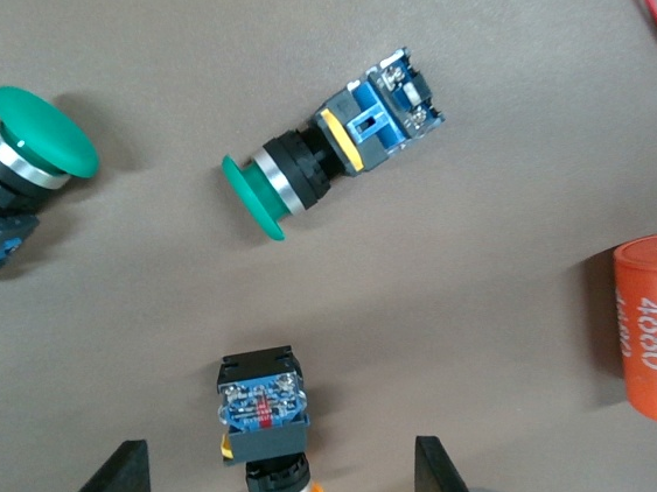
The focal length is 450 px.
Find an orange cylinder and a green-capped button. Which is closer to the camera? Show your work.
Orange cylinder: at (648, 261), depth ≈ 19.6 cm
Green-capped button: at (37, 129), depth ≈ 15.1 cm
Compare the depths: 15.1 < 19.6
Closer to the camera: green-capped button
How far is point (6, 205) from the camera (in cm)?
16.1
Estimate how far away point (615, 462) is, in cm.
25.2
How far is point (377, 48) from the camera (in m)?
0.183
